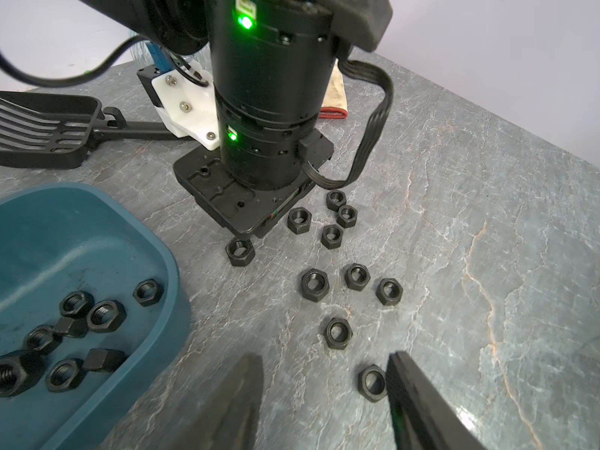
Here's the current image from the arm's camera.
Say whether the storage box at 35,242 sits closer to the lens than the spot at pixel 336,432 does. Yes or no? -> No.
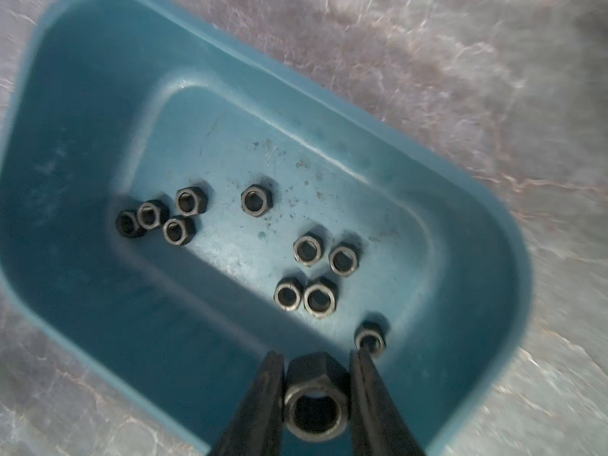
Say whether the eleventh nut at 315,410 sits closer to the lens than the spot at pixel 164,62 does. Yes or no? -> Yes.
